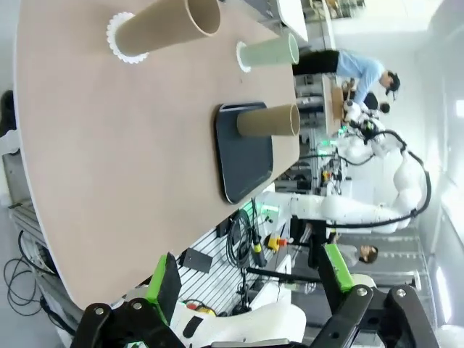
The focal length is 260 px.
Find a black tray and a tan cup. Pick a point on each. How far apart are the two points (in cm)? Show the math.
Black tray: at (245, 159), depth ≈ 75.8 cm
Tan cup: at (279, 119), depth ≈ 63.5 cm
Difference across the image ≈ 12.1 cm
Depth difference = 75.8 - 63.5 = 12.3 cm
Total distance = √(difference across the image² + depth difference²) = √(12.1² + 12.3²) = 17.3 cm
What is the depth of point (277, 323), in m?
0.436
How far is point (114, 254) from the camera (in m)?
0.375
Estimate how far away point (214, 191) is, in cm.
62.6
